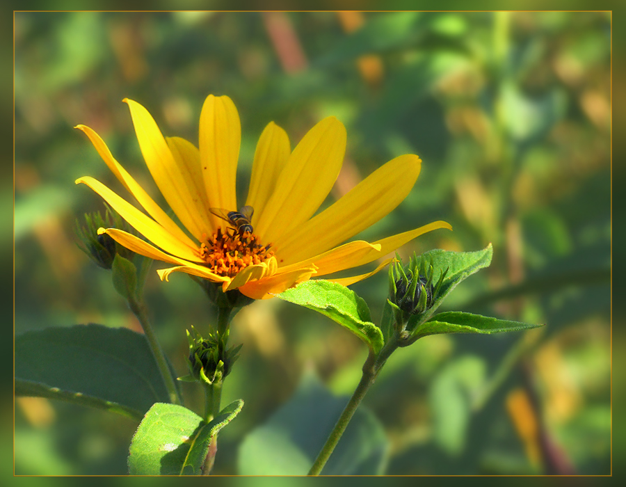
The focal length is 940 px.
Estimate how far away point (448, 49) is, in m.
0.285
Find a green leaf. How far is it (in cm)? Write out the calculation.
Pixel: (89, 369)
Edges: (15, 355), (163, 382)
Apparent size = sqrt((163 - 15)^2 + (382 - 355)^2) = 150 px
Actual size: about 2.8 cm
Depth = focal length * actual size / apparent size = 940 * 2.8 / 150 = 17.5 cm
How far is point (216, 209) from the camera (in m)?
0.192
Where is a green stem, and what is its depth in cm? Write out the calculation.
Pixel: (216, 389)
Edges: (206, 474), (225, 308)
Apparent size = sqrt((225 - 206)^2 + (474 - 308)^2) = 167 px
Actual size: about 2.9 cm
Depth = focal length * actual size / apparent size = 940 * 2.9 / 167 = 16.3 cm
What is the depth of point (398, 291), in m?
0.153
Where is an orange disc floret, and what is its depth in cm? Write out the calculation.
Pixel: (233, 252)
Edges: (199, 254), (272, 250)
Apparent size = sqrt((272 - 199)^2 + (254 - 250)^2) = 73 px
Actual size: about 1.5 cm
Depth = focal length * actual size / apparent size = 940 * 1.5 / 73 = 19.3 cm
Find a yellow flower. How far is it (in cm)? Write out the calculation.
Pixel: (268, 195)
Edges: (76, 181), (448, 225)
Apparent size = sqrt((448 - 76)^2 + (225 - 181)^2) = 375 px
Actual size: about 7.4 cm
Depth = focal length * actual size / apparent size = 940 * 7.4 / 375 = 18.5 cm
